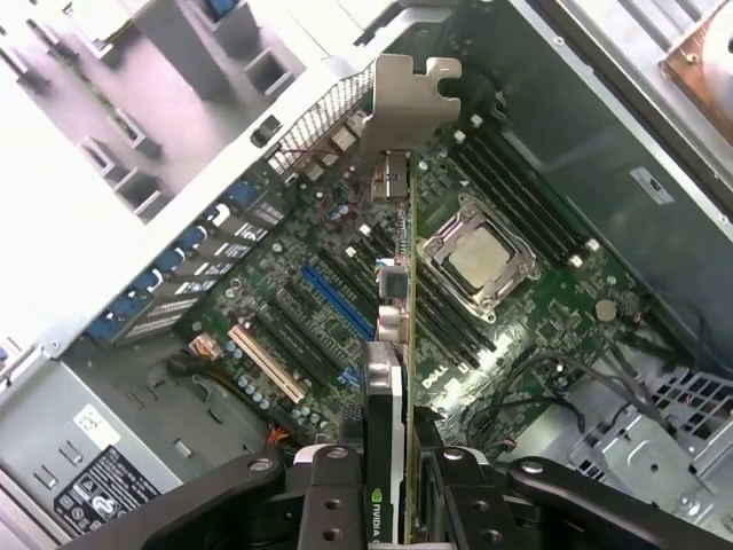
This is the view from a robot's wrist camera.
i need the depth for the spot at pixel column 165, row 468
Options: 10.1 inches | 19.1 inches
10.1 inches
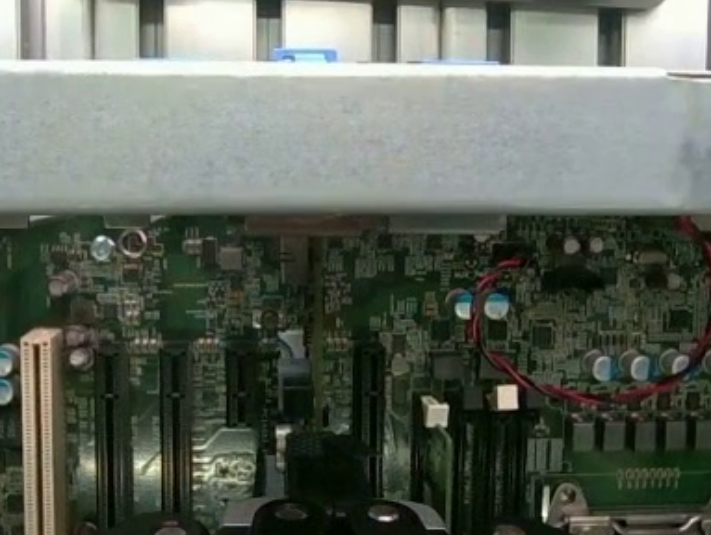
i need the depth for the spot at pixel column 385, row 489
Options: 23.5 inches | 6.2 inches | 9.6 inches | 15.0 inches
9.6 inches
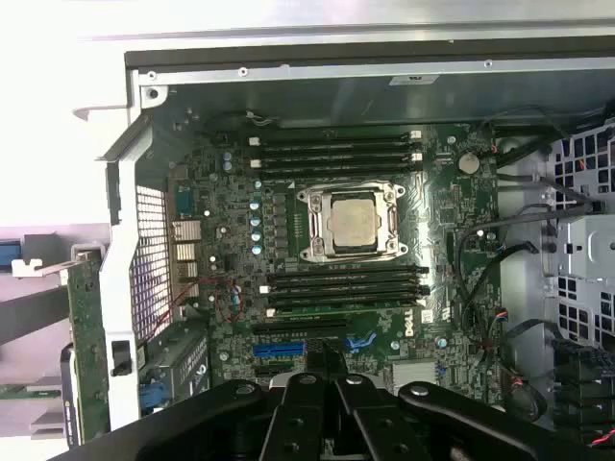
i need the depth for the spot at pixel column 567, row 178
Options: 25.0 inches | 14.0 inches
14.0 inches
